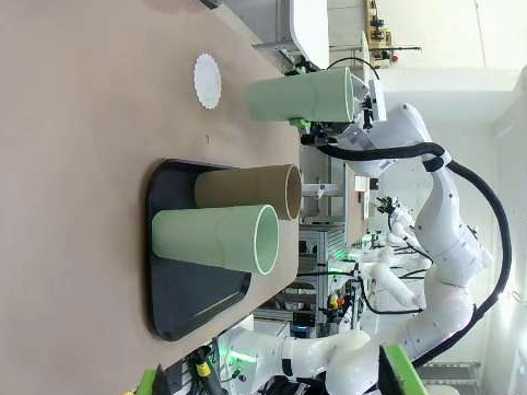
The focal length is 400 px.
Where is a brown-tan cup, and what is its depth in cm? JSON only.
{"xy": [264, 185], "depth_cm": 56.0}
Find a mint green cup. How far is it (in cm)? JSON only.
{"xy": [236, 239], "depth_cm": 43.5}
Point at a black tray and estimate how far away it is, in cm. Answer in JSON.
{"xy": [188, 293], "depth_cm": 60.6}
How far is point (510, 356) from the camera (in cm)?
385.5
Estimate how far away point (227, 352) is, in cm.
109.3
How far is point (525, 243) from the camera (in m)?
3.613
